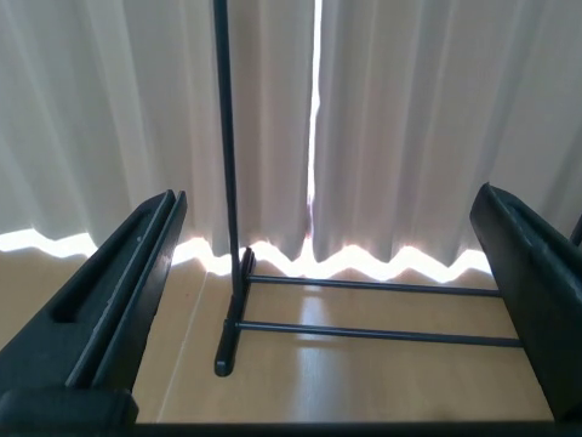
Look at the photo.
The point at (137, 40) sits 83.3cm from the camera.
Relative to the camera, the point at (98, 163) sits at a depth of 105.0cm.
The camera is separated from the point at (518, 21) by 76.9cm.
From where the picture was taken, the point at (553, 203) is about 100.7cm away.
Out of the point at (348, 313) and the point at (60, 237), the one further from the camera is the point at (60, 237).
